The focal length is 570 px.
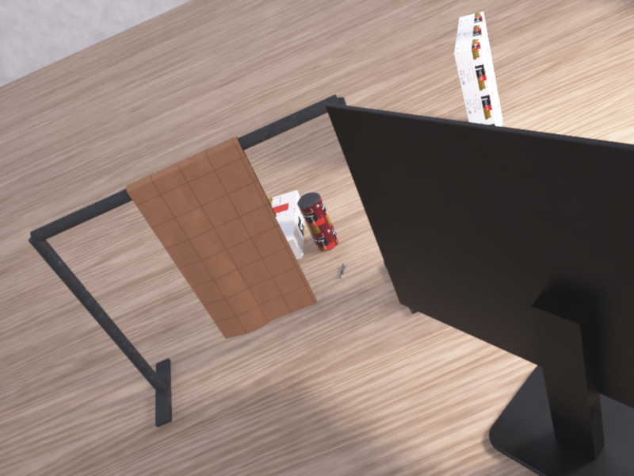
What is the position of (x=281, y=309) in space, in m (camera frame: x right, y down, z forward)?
(-0.065, 0.131, 1.061)

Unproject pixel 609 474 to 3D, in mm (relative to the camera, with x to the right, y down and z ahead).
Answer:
(371, 300, 729)

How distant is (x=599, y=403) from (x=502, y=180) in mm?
327

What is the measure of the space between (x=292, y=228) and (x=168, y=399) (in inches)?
17.87

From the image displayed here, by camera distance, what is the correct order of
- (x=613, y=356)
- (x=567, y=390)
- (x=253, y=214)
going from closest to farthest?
1. (x=613, y=356)
2. (x=567, y=390)
3. (x=253, y=214)

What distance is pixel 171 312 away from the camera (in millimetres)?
1328

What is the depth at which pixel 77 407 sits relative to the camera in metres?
1.192

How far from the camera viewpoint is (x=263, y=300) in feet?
3.418

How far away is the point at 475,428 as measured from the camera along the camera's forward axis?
2.792 feet

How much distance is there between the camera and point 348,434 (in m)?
0.918

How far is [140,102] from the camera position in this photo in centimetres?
260.8

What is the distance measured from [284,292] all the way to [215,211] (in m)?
0.208

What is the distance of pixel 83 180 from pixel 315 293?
1.311 m

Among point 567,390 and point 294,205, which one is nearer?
point 567,390

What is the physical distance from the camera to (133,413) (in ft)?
3.677

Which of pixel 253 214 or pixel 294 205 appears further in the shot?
pixel 294 205

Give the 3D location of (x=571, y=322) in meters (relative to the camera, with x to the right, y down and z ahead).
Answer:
(0.266, 0.088, 0.599)

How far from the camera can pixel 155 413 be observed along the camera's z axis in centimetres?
108.4

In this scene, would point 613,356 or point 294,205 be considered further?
point 294,205

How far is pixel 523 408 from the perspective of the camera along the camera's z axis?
0.838 meters

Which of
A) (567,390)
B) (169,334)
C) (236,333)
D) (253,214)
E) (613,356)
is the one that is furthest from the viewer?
(169,334)

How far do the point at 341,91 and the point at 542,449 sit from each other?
1.409 metres

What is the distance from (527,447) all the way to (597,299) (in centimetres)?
30.3
